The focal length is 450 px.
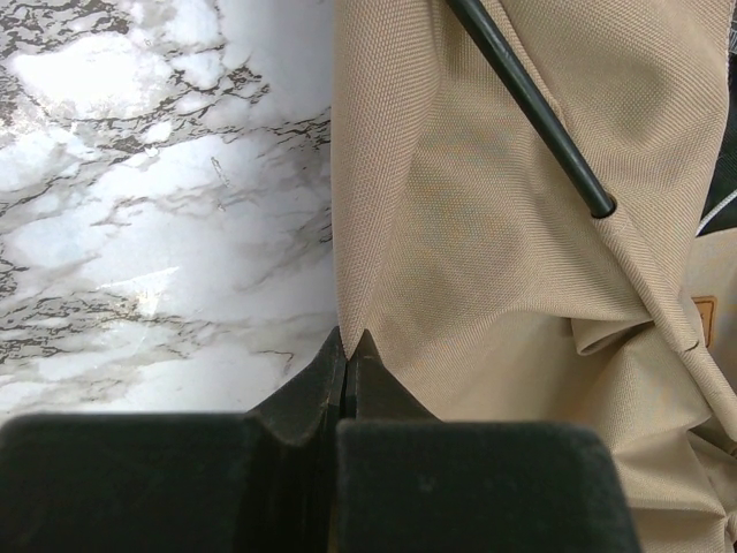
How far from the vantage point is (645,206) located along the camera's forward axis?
0.444 ft

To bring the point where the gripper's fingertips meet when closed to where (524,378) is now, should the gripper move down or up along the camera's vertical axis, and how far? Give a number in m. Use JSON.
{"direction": "down", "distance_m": 0.024}

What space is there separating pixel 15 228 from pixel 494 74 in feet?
0.496

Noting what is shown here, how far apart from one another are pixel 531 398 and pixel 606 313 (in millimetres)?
66

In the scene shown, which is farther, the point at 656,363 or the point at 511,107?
the point at 656,363

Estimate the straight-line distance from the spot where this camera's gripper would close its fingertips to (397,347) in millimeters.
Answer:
28

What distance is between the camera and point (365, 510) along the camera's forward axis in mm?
30

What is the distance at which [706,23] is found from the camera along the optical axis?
0.127 meters

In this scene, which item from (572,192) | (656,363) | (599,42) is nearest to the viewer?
(599,42)

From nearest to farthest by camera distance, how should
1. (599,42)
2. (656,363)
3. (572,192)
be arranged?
(599,42)
(572,192)
(656,363)

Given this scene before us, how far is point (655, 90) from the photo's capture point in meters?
0.119

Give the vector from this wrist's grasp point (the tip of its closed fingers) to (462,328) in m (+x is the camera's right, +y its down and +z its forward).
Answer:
(0.039, -0.002, 0.013)

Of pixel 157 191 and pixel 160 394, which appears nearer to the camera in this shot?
pixel 157 191

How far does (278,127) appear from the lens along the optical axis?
152 mm

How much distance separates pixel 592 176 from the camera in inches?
4.57

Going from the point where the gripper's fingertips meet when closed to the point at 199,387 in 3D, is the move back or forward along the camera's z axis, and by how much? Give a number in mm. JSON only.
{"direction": "forward", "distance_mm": 35}

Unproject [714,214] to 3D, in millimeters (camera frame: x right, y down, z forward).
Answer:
(161, -31, 209)

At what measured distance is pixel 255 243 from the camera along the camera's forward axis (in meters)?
0.166

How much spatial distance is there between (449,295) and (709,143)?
8.8 cm

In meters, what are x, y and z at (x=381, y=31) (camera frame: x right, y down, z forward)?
(0.002, -0.058, 0.105)

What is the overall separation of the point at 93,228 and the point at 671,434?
9.22 inches

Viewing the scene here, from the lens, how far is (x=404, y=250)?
153 millimetres

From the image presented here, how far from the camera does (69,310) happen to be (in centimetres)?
15.6

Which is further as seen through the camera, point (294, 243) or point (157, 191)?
point (294, 243)

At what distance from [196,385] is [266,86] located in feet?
0.386

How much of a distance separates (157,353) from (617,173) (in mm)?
171

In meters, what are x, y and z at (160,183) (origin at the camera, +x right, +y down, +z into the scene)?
(-0.070, -0.032, 0.148)
